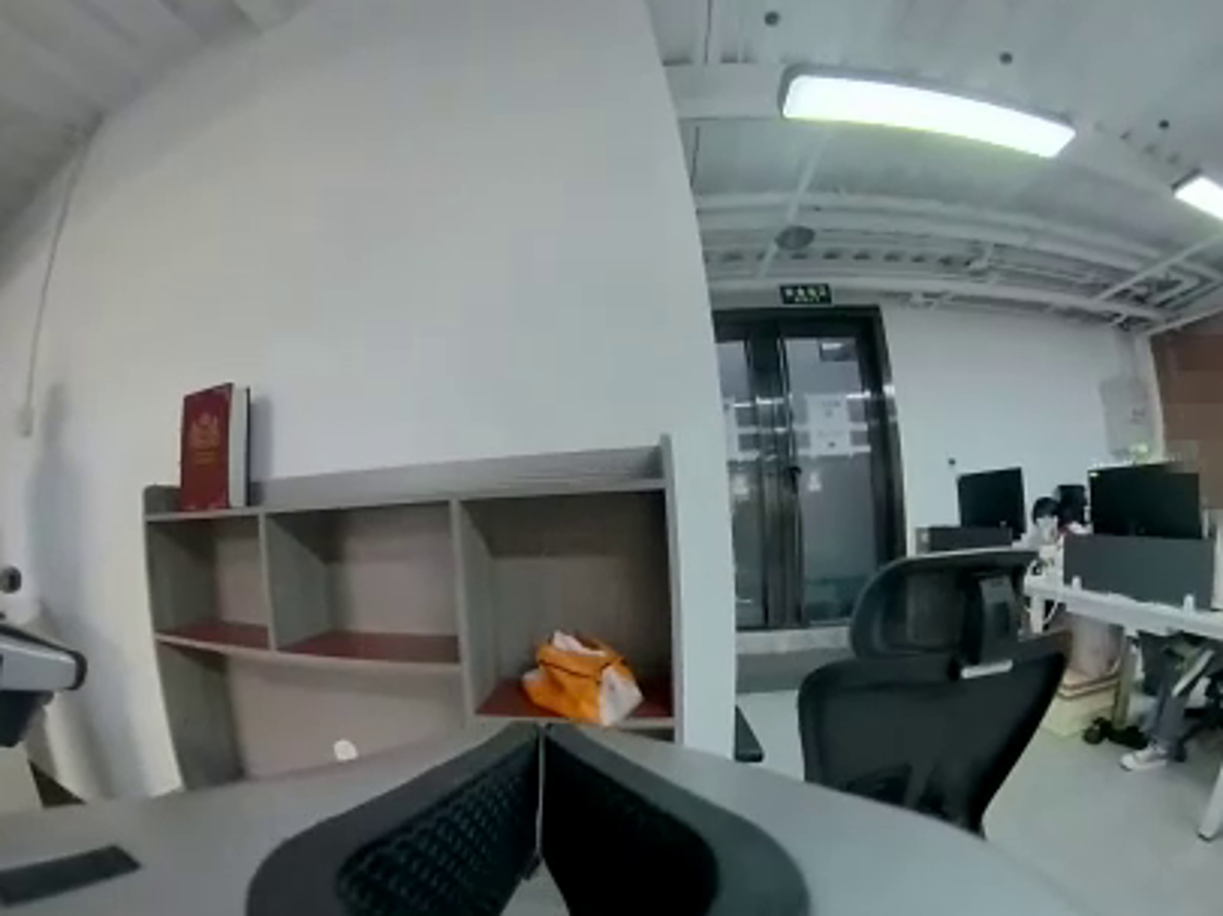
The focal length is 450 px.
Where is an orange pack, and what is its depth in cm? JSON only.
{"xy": [582, 679], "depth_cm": 51.9}
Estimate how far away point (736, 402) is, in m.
3.22
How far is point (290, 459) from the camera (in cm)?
74.2
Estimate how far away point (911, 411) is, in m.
2.87
